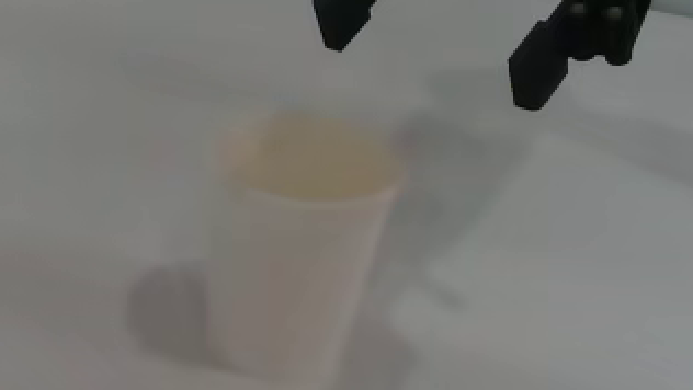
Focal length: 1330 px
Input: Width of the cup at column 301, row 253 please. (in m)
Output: Close to 0.061 meters.
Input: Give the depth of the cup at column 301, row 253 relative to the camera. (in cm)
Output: The camera is 45.2 centimeters from the cup at column 301, row 253.
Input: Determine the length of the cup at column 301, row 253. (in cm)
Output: I make the cup at column 301, row 253 about 10.1 centimeters.
